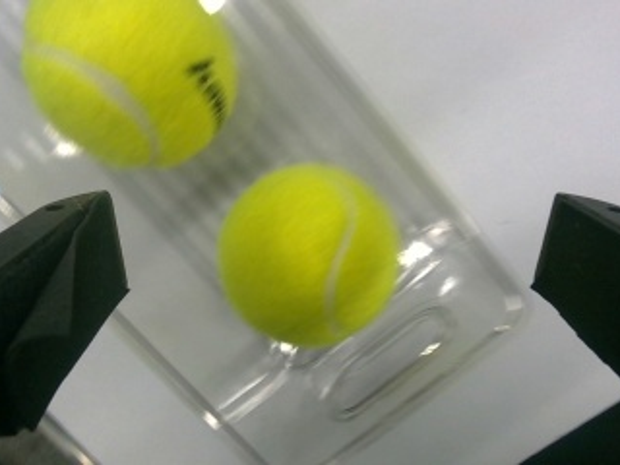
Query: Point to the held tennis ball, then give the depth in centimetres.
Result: I don't see the held tennis ball anywhere in the frame.
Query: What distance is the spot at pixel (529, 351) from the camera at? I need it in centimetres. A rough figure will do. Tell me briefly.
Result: That's 21 centimetres.
